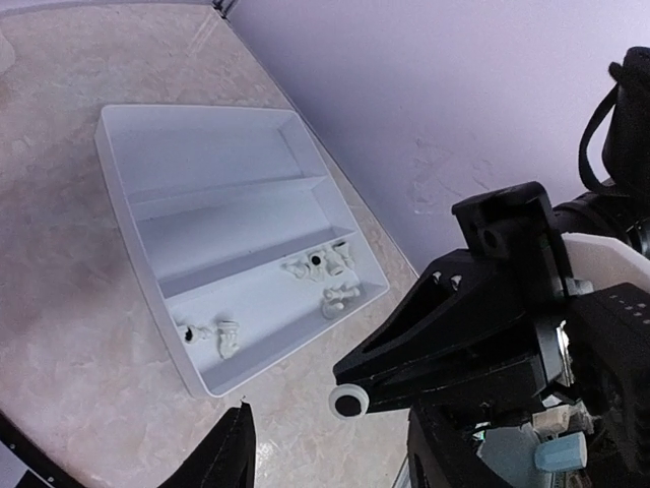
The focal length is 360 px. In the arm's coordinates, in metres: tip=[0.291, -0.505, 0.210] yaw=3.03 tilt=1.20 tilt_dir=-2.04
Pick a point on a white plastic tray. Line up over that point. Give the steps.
White plastic tray: at (224, 192)
Spot straight below the gripper: (150, 434)
Gap right in the picture ≈ 0.022 m
Gap up in the picture ≈ 0.229 m
Picture right, in the arm's axes = (cos(yaw), sin(yaw)) = (cos(3.03), sin(3.03)) = (-0.994, 0.111)
Picture up, in the arm's axes = (-sin(yaw), cos(yaw)) = (-0.111, -0.994)
Move = gap right · picture right + gap up · picture up = 0.022 · (-0.994, 0.111) + 0.229 · (-0.111, -0.994) = (-0.047, -0.225) m
Goal = tip + move = (0.291, -0.505) + (-0.047, -0.225) = (0.244, -0.730) m
Length of the move = √((-0.047)² + (-0.225)²) = 0.230 m
Already lined up (within 0.02 m)? 0.230 ≥ 0.02, so no
